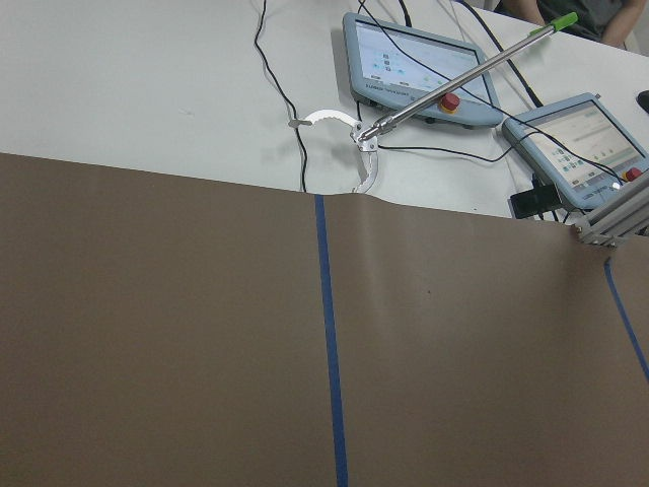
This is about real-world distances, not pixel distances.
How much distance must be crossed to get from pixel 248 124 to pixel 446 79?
40.0 cm

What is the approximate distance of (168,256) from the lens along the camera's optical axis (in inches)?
17.65

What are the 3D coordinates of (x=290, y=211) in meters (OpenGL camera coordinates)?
(-0.038, 0.038, -0.518)

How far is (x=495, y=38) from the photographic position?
1.04 metres

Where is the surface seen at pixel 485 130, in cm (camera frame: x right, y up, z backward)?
(29.7, 21.5, -87.4)

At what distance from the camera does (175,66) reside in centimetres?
71.8

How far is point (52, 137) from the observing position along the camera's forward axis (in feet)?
1.94

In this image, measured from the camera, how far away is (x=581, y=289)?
1.954 feet

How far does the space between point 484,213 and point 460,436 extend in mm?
415

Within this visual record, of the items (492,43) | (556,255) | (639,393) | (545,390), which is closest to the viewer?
(545,390)

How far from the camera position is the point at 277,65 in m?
0.79

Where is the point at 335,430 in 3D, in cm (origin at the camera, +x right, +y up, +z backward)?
(0.9, -16.2, -41.3)

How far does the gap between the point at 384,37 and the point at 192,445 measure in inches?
30.45

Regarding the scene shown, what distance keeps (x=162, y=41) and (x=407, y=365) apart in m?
0.61

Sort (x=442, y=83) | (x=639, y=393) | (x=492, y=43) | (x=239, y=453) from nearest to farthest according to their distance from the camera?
(x=239, y=453) → (x=639, y=393) → (x=442, y=83) → (x=492, y=43)

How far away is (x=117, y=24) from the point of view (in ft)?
2.37

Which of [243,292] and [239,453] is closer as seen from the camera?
[239,453]

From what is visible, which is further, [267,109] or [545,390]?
[267,109]

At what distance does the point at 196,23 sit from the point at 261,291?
54.5 cm

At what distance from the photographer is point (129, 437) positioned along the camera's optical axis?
0.36m

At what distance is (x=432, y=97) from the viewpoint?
0.80 meters

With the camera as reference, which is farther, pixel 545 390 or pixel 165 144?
pixel 165 144

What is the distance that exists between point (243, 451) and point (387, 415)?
0.14 meters
